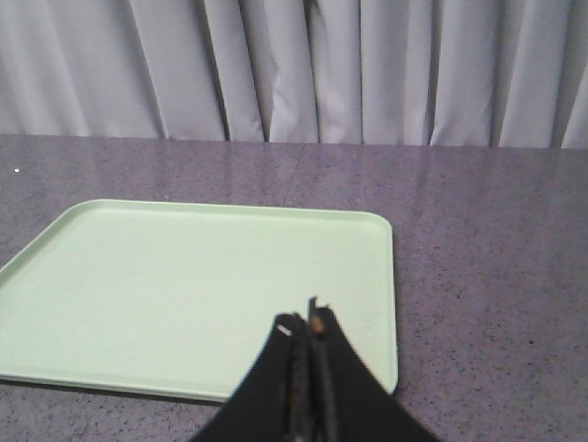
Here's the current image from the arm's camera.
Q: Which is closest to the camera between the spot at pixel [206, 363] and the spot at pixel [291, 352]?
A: The spot at pixel [291, 352].
